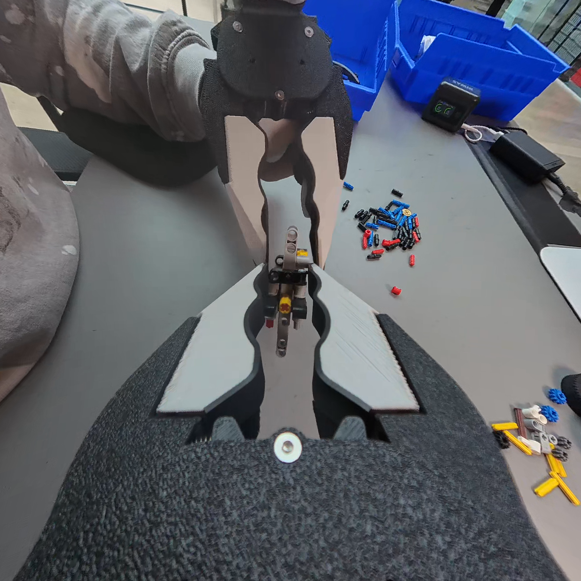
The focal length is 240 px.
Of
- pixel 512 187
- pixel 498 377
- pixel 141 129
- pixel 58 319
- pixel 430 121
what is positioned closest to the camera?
pixel 58 319

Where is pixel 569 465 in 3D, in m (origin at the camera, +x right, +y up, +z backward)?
(0.241, -0.151, -0.211)

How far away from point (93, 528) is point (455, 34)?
35.52 inches

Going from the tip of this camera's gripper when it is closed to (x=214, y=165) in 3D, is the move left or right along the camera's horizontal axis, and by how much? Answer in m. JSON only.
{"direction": "left", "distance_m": 0.095}

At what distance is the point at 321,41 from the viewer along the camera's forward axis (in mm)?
154

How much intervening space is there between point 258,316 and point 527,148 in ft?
1.979

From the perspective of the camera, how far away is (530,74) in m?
0.459

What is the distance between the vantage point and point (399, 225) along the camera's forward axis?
1.020 ft

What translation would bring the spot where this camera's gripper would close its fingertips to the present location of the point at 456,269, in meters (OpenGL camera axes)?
(0.204, 0.012, -0.146)

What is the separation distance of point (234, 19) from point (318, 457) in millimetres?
220

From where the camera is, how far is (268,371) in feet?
0.670

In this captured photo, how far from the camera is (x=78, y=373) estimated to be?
0.179 metres

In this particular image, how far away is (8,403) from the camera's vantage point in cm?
16.4

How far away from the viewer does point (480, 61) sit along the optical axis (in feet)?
1.441

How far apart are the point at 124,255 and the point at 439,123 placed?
57.3cm

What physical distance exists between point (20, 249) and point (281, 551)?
0.788 ft

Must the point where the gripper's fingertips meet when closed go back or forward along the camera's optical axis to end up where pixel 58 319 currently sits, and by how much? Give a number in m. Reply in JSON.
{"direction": "forward", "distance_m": 0.032}

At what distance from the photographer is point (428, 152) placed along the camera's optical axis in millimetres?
419

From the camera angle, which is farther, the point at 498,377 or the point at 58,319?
the point at 498,377

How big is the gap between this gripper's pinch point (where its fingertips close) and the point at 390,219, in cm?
22.1

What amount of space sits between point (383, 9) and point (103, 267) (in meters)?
0.687

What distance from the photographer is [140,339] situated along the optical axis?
0.198m

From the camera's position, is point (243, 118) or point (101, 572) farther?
point (243, 118)

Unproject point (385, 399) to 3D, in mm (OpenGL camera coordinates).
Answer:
(26, -29, -65)

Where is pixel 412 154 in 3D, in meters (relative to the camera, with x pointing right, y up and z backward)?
(0.204, 0.227, -0.408)

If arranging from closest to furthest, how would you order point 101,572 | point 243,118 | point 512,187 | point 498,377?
point 101,572 → point 243,118 → point 498,377 → point 512,187

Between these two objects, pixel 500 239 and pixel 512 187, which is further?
pixel 512 187
